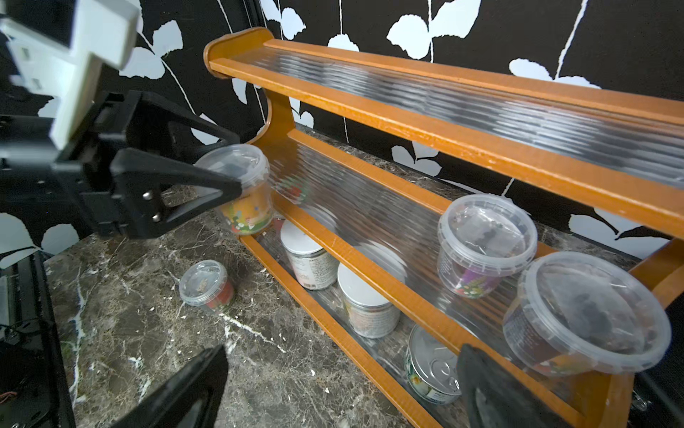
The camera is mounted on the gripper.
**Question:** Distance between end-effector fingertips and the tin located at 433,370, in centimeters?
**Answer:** 21.3

